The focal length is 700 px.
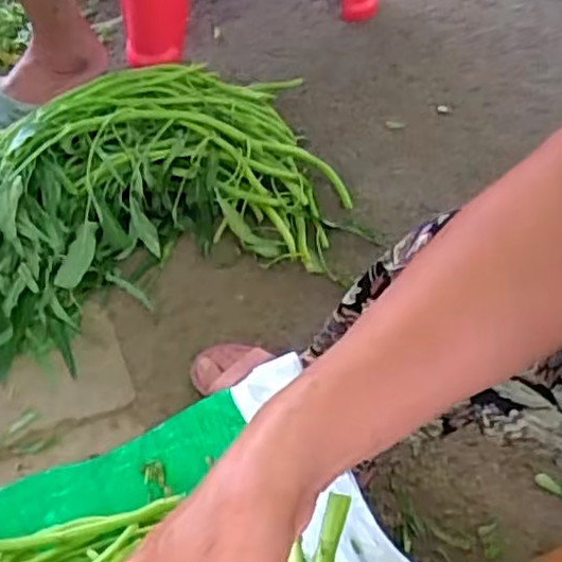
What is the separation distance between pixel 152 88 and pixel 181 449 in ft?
1.417

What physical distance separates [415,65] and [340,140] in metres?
0.205

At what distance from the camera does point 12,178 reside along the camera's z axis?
754 mm

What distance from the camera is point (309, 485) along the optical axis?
0.287 m

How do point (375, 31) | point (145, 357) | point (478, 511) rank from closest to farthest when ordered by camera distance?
point (478, 511), point (145, 357), point (375, 31)

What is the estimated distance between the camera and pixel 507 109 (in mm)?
1048

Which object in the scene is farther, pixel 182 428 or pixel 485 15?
pixel 485 15

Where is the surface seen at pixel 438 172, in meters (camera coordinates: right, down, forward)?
(0.216, -0.150, 0.977)

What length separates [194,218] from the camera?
0.891 m

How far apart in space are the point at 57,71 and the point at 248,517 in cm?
84.4

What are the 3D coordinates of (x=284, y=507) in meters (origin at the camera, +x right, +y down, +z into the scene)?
(0.001, 0.088, 0.275)

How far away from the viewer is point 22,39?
102.5 cm

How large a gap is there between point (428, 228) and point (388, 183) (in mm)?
560

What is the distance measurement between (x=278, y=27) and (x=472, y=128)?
343 millimetres

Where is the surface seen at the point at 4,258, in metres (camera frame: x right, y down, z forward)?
(-0.311, -0.026, 0.776)

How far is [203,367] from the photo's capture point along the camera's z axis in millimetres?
779

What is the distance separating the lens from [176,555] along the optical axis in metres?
0.267

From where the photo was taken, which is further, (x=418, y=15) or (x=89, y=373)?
(x=418, y=15)

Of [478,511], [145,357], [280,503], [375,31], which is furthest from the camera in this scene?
[375,31]

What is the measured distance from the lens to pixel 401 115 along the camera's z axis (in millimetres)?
1026

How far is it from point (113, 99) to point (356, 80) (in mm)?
392

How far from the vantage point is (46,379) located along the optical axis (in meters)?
0.779
